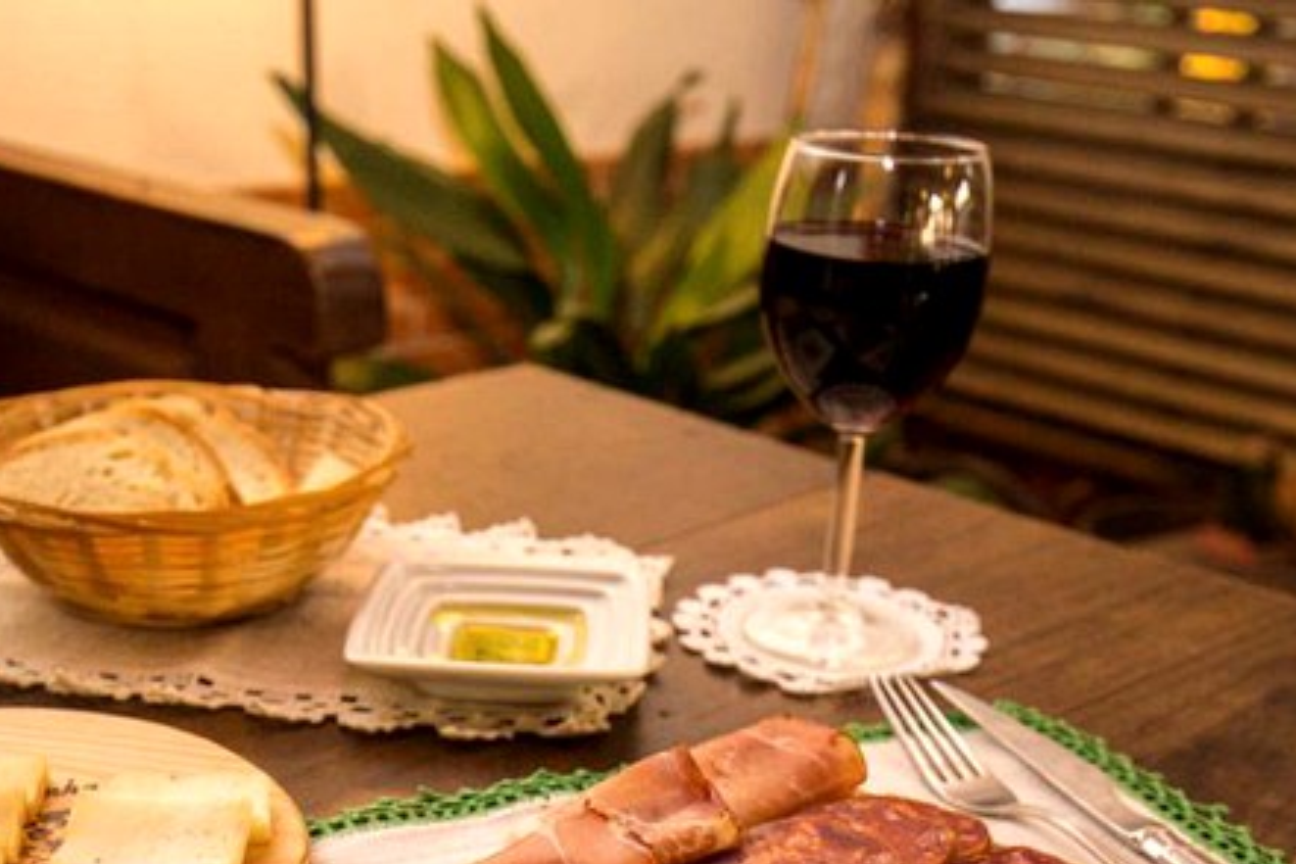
(1) What depth does the camera see the wicker bread basket at (177, 542) at? A rough figure will do.
Solution: 771 millimeters
(2) Please tell me the depth of the wine glass at (865, 348) as seen from the camera. A rough figure will do.
Solution: 795 millimeters
(3) how far away is the lace doily at (227, 656) from the camera in this shot
A rough figure will do.
Solution: 804 millimeters
(4) Range to the point at (797, 218)? A rough figure will do.
Solution: 794 millimeters
(5) How far back from the lens is the point at (145, 586)? A rough figure will do.
Solution: 787 millimeters
(6) Judge whether the point at (830, 218) lies more than 1000 millimeters away from the camera. Return a boolean.
Solution: False
(7) Estimate the distance that separates the wicker bread basket at (177, 542) and the point at (806, 245). A rough figure will do.
Solution: 248 millimeters
(8) Work out how far the point at (806, 245) is from the camera's viewpoint. A rough figure will do.
Solution: 793 millimeters
